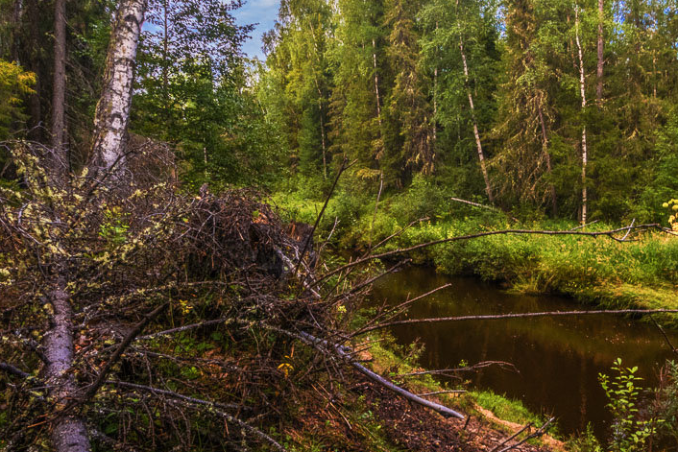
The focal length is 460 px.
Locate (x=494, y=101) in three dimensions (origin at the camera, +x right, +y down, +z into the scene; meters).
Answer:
(7.52, -5.86, 21.63)

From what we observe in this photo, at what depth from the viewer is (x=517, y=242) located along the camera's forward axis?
47.3 ft

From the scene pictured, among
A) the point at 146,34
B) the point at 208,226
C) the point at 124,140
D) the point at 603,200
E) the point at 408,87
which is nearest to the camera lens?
the point at 208,226

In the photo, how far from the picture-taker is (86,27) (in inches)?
571

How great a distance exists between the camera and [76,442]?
164 cm

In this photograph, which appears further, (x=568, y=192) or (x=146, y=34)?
(x=568, y=192)

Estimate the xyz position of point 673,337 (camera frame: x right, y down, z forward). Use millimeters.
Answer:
(6740, 2207, 7957)

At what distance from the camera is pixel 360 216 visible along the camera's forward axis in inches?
897

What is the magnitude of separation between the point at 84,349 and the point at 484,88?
22298 mm

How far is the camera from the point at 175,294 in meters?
2.52

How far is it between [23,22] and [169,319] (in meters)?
14.4

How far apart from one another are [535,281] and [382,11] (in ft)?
61.1

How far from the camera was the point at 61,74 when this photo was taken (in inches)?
493

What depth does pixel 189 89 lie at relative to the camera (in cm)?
1122

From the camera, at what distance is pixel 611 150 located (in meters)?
17.2

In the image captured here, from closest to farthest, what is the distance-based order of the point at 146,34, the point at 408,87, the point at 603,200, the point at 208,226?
the point at 208,226 → the point at 146,34 → the point at 603,200 → the point at 408,87

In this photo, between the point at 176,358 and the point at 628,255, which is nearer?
the point at 176,358

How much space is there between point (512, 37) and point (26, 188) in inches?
732

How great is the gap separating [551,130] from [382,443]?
1785cm

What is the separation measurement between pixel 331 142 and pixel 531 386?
94.1 feet

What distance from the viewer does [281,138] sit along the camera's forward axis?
1383 cm

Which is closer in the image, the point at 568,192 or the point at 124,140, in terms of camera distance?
the point at 124,140

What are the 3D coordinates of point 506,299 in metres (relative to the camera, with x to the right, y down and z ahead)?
(4.76, 2.08, 12.13)
